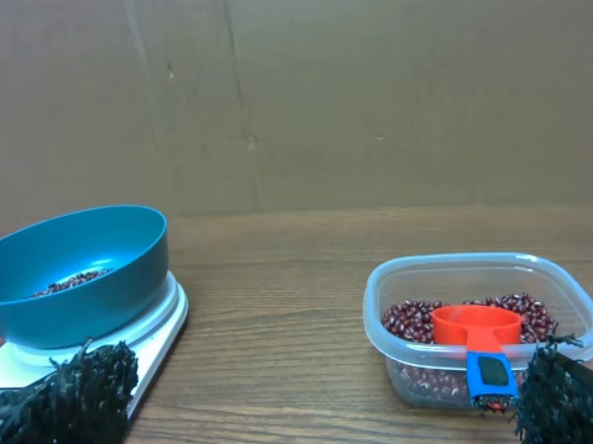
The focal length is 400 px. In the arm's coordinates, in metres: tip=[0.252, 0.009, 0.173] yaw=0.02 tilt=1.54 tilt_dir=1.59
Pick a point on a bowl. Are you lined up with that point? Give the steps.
Bowl: at (103, 238)
Going straight down, the gripper lands: below the image
Gap right in the image: about -0.258 m
Gap up in the image: about 0.306 m
Image right, in the arm's axes = (cos(yaw), sin(yaw)) = (cos(0.02), sin(0.02)) = (1.000, 0.020)
Image up, in the arm's axes = (-sin(yaw), cos(yaw)) = (-0.020, 1.000)
Move = gap right * image right + gap up * image up = -0.258 * (1.000, 0.020) + 0.306 * (-0.020, 1.000) = (-0.264, 0.301) m
Goal = tip + move = (0.252, 0.009) + (-0.264, 0.301) = (-0.012, 0.310) m
Distance to move = sqrt((-0.264)^2 + 0.301^2) = 0.400 m
Lined up (within 0.02 m)? 0.400 >= 0.02, so no
